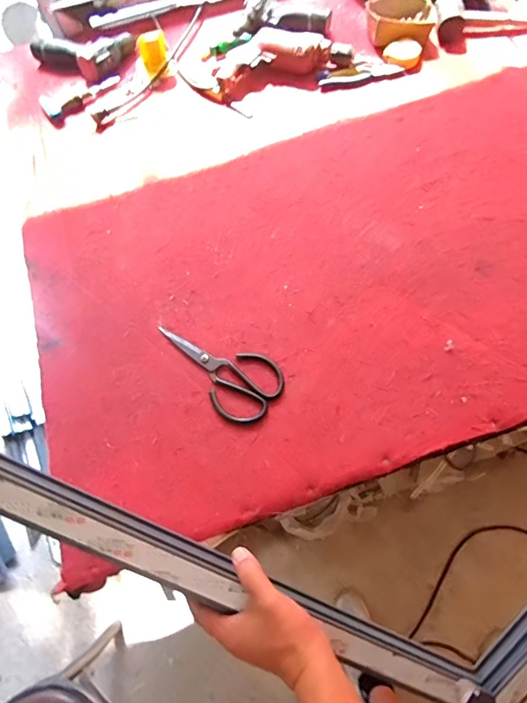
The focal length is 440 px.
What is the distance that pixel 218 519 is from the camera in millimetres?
606

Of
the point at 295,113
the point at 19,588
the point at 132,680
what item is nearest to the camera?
the point at 295,113

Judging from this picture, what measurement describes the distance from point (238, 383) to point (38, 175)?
0.642 meters

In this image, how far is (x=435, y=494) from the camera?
1389 millimetres

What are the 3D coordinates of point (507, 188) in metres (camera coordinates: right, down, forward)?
(0.468, -0.313, 0.844)

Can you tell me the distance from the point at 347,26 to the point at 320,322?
82.1cm

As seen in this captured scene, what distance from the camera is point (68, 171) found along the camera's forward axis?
930mm

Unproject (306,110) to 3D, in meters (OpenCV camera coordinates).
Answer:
(0.096, -0.534, 0.976)

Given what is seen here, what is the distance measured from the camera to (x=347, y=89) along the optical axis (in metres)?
0.989

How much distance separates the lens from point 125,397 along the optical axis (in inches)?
27.19

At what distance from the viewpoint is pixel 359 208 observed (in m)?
0.832

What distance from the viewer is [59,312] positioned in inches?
30.09

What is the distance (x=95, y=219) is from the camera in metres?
0.848

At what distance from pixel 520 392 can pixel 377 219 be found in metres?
0.389

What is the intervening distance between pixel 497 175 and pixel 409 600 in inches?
45.97

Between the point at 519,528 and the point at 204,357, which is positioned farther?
the point at 519,528

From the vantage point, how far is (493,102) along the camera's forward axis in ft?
3.042

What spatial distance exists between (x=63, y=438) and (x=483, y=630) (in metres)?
1.299

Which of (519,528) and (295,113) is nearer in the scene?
(295,113)

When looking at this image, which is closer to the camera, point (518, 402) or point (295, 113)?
point (518, 402)

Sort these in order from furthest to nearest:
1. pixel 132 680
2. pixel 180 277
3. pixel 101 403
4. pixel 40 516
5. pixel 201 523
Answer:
1. pixel 132 680
2. pixel 180 277
3. pixel 101 403
4. pixel 201 523
5. pixel 40 516

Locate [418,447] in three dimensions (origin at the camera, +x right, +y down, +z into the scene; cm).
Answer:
(22.1, 13.7, 62.9)

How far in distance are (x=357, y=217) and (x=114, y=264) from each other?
0.459m
